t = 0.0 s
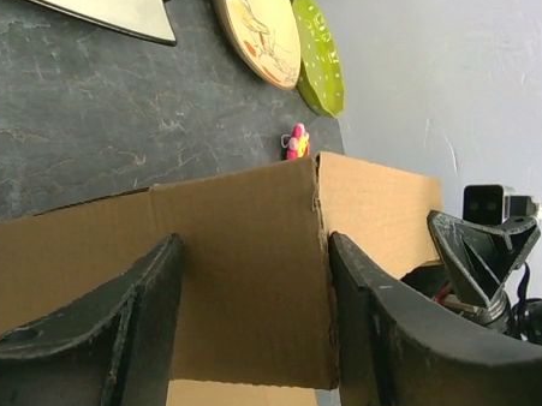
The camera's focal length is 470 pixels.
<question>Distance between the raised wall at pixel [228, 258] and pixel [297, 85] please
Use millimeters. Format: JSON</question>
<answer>{"estimate_mm": 536}</answer>
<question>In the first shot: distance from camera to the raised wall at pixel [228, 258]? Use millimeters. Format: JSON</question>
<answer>{"estimate_mm": 140}</answer>
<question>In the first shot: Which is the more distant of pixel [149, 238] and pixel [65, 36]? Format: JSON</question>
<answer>{"estimate": "pixel [65, 36]"}</answer>
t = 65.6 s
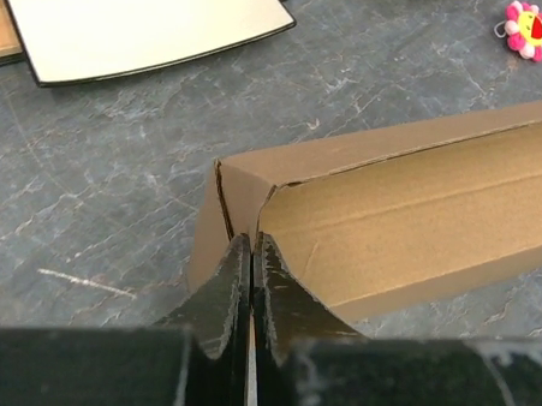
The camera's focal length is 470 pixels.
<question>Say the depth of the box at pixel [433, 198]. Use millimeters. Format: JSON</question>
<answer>{"estimate_mm": 222}</answer>
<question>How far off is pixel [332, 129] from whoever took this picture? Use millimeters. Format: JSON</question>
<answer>{"estimate_mm": 410}</answer>
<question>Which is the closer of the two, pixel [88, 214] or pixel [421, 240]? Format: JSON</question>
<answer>{"estimate": "pixel [421, 240]"}</answer>
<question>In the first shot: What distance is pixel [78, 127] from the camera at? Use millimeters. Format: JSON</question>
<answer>{"estimate_mm": 290}</answer>
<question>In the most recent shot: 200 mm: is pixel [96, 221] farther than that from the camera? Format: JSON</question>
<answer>{"estimate": true}</answer>
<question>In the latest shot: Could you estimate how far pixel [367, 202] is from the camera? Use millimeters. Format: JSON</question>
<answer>{"estimate_mm": 212}</answer>
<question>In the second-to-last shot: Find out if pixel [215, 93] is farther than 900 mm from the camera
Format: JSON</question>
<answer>{"estimate": false}</answer>
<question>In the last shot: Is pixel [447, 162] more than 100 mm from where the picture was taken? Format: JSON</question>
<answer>{"estimate": true}</answer>
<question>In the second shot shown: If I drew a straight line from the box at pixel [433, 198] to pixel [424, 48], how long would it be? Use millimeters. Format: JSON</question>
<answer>{"estimate_mm": 303}</answer>
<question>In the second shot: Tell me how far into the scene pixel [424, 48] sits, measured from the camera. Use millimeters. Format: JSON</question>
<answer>{"estimate_mm": 471}</answer>
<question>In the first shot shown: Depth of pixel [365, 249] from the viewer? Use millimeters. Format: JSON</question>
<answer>{"estimate_mm": 176}</answer>
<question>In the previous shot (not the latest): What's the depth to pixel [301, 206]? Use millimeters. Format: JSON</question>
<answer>{"estimate_mm": 130}</answer>
